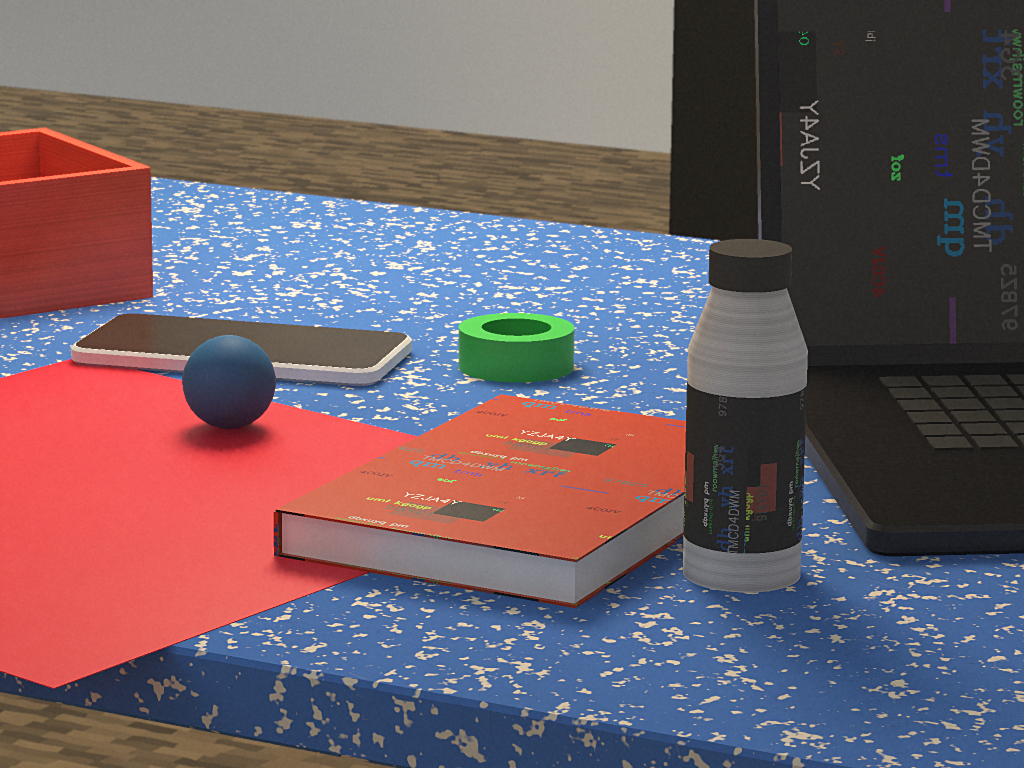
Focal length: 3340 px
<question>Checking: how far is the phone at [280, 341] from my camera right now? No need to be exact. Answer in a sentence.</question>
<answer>The camera is separated from the phone at [280, 341] by 153 centimetres.</answer>
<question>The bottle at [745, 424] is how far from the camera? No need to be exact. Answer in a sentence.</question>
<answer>The scene depth at the bottle at [745, 424] is 121 centimetres.</answer>
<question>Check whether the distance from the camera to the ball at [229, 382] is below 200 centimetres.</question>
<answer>Yep</answer>
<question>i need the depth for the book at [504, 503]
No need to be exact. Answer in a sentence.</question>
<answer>The distance from the camera to the book at [504, 503] comes out to 126 centimetres.</answer>
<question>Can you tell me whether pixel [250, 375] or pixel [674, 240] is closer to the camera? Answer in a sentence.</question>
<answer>Looking at pixel [250, 375] and pixel [674, 240], what sits nearer the lens is pixel [250, 375].</answer>
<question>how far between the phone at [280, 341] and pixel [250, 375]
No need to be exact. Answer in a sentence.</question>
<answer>Measured point to point, the phone at [280, 341] and pixel [250, 375] are 13 centimetres apart.</answer>
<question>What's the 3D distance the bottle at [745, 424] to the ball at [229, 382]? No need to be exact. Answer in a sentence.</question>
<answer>The bottle at [745, 424] and the ball at [229, 382] are 28 centimetres apart.</answer>
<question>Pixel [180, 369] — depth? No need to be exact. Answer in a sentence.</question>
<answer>In camera coordinates, pixel [180, 369] has a depth of 151 centimetres.</answer>
